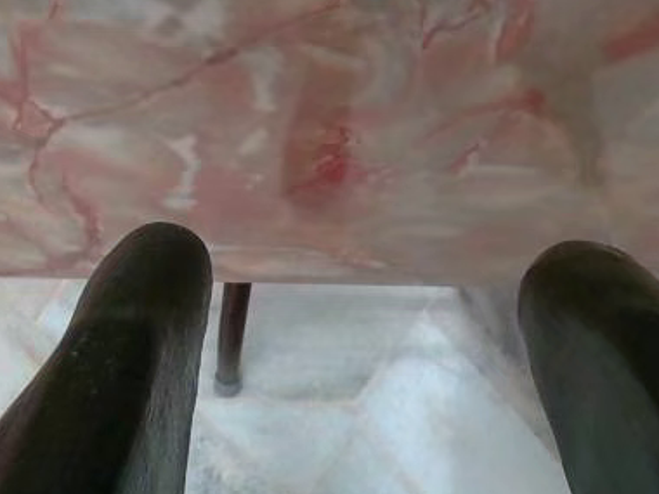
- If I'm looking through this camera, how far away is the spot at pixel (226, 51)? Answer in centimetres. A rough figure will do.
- The camera is 19 centimetres from the spot at pixel (226, 51).
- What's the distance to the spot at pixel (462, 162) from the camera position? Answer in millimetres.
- Maybe 254 millimetres.
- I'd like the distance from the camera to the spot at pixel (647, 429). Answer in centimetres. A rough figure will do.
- 7 centimetres.
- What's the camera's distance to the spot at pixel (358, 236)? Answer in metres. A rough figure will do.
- The depth is 0.33 metres.
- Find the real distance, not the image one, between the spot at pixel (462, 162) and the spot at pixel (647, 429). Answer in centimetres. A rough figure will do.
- It's about 19 centimetres.
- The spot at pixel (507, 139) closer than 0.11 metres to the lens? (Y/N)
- N
